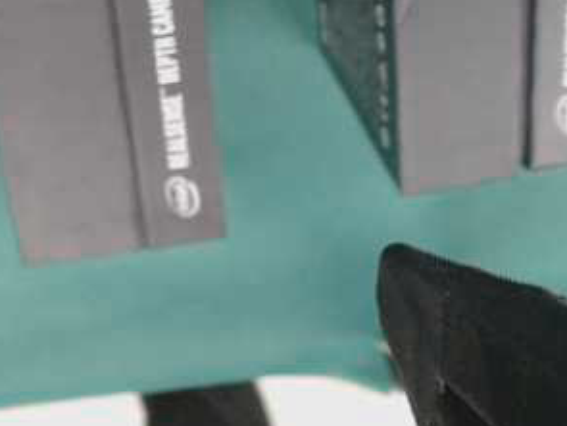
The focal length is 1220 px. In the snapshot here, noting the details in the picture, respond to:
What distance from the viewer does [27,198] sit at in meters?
0.29

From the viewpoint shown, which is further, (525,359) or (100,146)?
(100,146)

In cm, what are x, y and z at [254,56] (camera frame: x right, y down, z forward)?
(-0.9, -4.8, 37.9)

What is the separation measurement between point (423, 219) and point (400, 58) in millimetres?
132

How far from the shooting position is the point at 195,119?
11.49 inches

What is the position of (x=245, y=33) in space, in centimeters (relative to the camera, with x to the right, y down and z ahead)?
(-1.2, -5.5, 37.5)

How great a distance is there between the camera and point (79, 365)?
0.42 m

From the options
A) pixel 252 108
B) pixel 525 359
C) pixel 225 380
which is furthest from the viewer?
pixel 225 380

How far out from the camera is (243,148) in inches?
15.52

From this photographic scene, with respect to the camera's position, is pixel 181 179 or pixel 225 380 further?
pixel 225 380

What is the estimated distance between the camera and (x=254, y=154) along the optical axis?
0.40m

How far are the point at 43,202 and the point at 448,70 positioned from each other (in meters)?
0.10

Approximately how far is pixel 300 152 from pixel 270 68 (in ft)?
0.10

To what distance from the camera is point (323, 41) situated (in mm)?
375

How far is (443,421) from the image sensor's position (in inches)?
5.61

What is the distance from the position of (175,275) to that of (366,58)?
0.408ft

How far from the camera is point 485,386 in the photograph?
0.408 feet

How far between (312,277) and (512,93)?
5.39 inches

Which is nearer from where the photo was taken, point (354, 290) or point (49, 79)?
point (49, 79)

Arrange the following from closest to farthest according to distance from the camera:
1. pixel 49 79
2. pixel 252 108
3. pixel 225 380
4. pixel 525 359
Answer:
1. pixel 525 359
2. pixel 49 79
3. pixel 252 108
4. pixel 225 380

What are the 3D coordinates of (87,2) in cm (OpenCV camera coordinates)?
(-4.3, -4.7, 27.0)

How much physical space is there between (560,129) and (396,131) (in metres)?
0.04

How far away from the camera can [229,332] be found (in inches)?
16.90
